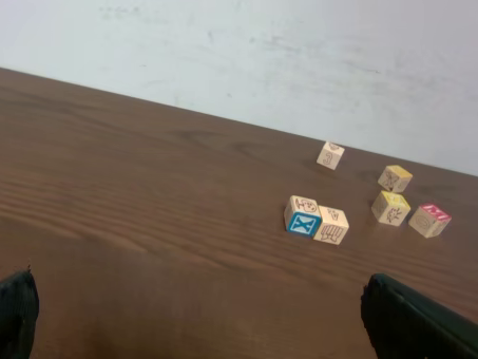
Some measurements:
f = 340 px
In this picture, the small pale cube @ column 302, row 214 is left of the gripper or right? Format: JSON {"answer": "right"}
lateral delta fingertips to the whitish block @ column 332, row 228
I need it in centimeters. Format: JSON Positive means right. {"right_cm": 14.3}
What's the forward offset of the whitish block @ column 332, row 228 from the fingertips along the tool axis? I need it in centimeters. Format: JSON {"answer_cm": 23.6}
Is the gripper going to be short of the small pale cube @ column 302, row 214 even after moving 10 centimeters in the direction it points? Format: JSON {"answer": true}
